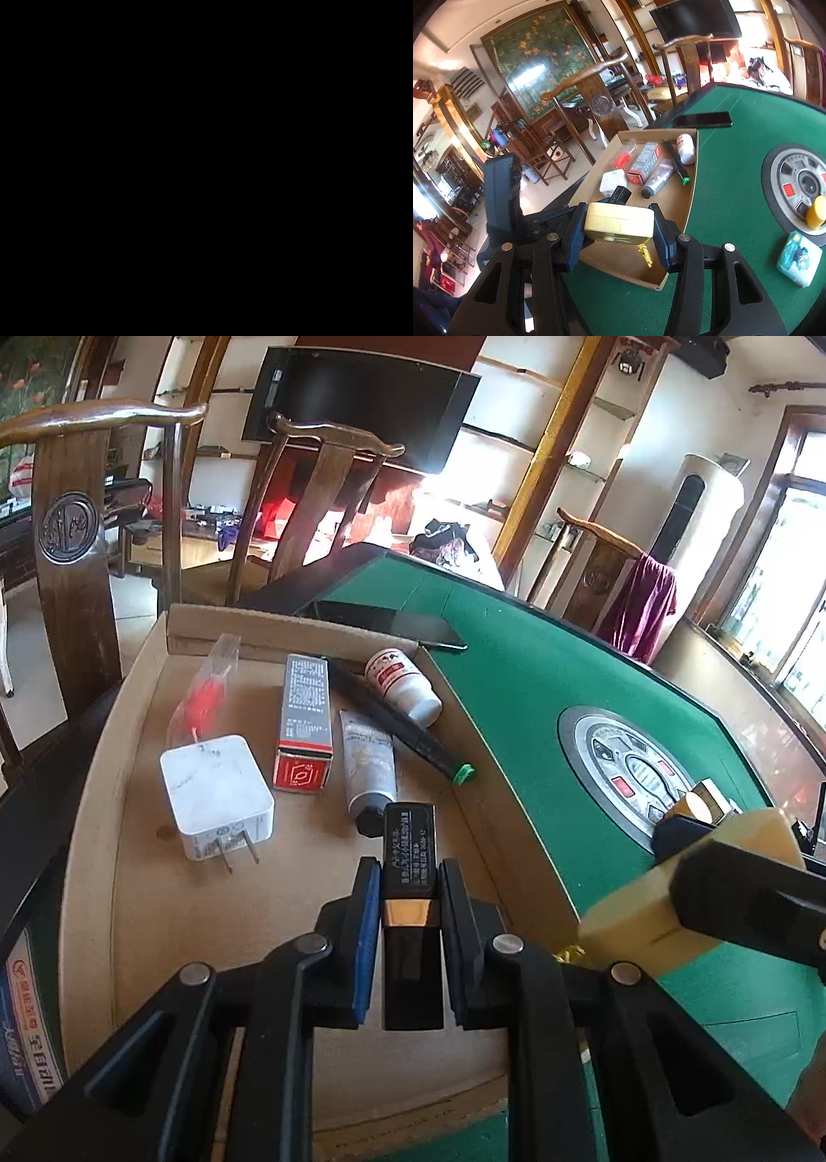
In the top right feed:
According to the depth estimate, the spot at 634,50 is 243.5 centimetres from the camera.
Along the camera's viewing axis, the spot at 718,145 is 29.2 centimetres out.
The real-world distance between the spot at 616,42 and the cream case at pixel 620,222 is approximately 365.4 centimetres.
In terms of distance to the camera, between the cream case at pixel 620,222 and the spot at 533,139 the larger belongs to the spot at 533,139.
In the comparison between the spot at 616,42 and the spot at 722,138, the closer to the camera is the spot at 722,138.
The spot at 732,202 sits 19.4 centimetres from the camera.
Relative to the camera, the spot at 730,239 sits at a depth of 15.8 centimetres.
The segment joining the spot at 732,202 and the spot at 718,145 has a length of 14.6 centimetres.
